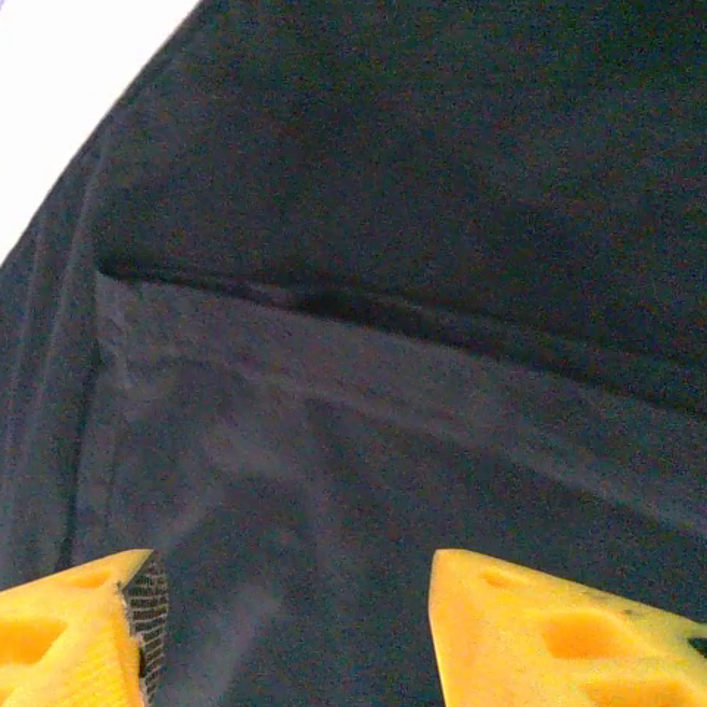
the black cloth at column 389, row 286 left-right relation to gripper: Right
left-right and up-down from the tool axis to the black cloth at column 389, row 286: 0.025 m right and 0.023 m up
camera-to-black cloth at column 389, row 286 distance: 0.154 m
